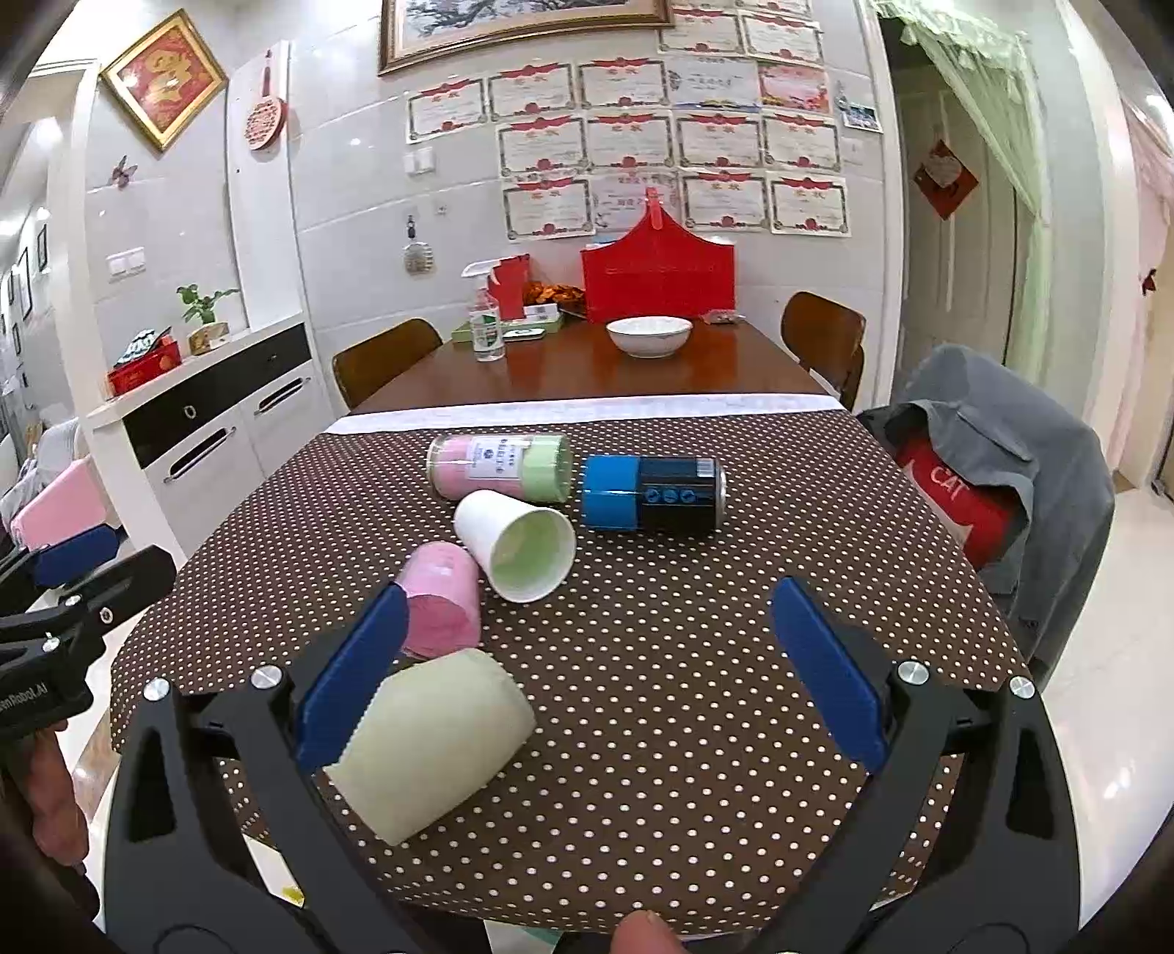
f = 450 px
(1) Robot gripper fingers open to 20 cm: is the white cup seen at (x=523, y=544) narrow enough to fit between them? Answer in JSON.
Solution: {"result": true}
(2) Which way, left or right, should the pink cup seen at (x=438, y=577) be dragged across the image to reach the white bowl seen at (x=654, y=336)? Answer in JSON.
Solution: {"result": "right"}
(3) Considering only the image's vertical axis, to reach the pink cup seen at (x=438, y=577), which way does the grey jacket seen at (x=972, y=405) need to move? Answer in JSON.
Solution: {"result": "down"}
